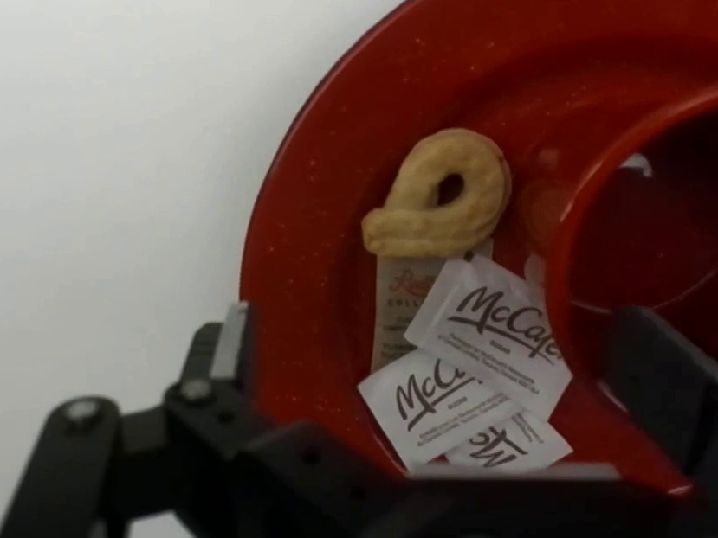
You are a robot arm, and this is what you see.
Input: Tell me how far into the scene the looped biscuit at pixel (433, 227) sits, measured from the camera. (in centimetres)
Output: 22.4 centimetres, roughly.
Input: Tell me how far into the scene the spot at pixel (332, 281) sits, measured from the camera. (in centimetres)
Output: 24.5 centimetres, roughly.
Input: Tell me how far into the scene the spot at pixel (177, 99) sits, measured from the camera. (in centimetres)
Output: 23.5 centimetres, roughly.
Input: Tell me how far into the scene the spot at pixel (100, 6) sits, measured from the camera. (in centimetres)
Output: 22.7 centimetres, roughly.
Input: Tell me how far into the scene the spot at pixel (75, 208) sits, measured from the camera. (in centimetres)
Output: 25.1 centimetres, roughly.
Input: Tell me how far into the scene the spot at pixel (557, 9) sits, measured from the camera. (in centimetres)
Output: 21.0 centimetres, roughly.
